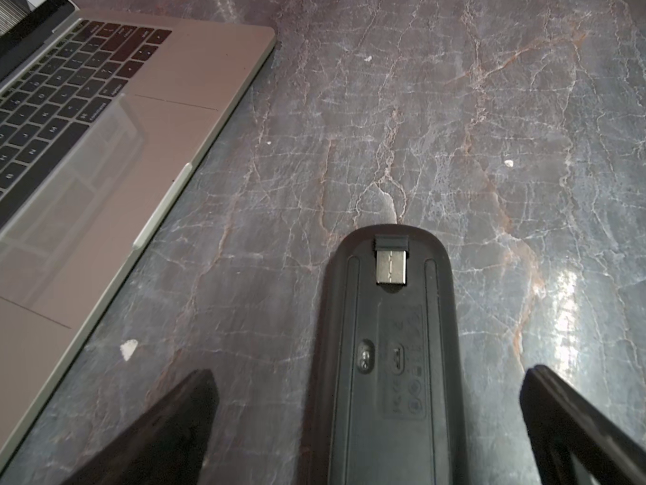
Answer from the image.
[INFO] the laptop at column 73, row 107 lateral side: left
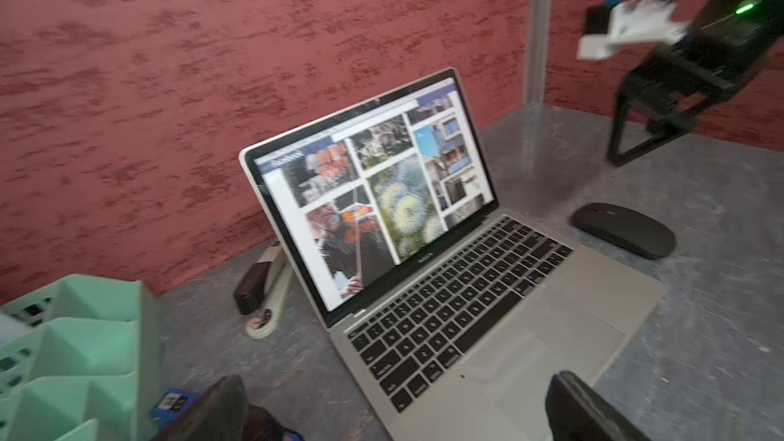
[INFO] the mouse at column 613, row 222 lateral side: right
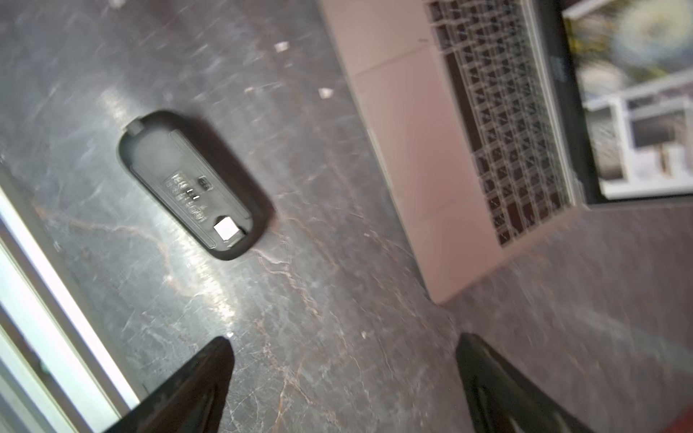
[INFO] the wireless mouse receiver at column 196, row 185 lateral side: left
